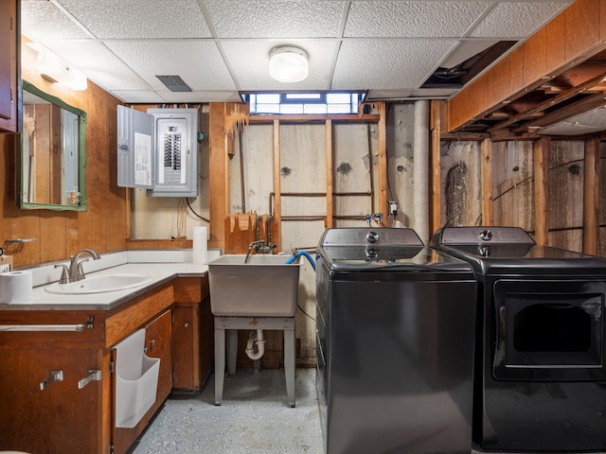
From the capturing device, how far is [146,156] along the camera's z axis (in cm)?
263

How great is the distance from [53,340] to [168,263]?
1.33 metres

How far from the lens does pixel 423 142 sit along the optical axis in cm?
269

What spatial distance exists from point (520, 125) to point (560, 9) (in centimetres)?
111

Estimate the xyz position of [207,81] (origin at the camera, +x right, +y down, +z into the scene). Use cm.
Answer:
(-70, -108, 238)

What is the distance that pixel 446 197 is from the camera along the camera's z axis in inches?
110

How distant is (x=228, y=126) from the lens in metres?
2.75

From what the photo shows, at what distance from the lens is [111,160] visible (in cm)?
260

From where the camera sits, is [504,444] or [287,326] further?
[287,326]

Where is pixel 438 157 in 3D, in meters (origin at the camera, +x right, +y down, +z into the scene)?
(1.13, -0.58, 2.67)

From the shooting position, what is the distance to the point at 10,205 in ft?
5.57

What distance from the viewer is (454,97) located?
2.59 meters

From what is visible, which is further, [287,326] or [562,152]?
[562,152]

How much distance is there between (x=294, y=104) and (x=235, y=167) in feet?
2.50

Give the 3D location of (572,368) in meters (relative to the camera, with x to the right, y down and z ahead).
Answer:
(1.35, 0.71, 1.61)

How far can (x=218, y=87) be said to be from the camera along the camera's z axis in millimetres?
2475

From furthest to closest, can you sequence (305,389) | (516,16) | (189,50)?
(305,389) → (189,50) → (516,16)

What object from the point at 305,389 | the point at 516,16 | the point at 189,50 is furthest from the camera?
the point at 305,389

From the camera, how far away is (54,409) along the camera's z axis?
4.78 feet

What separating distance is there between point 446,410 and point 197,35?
2396mm

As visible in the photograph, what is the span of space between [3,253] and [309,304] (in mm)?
2020

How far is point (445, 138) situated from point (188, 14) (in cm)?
211

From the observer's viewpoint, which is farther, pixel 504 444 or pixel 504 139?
pixel 504 139
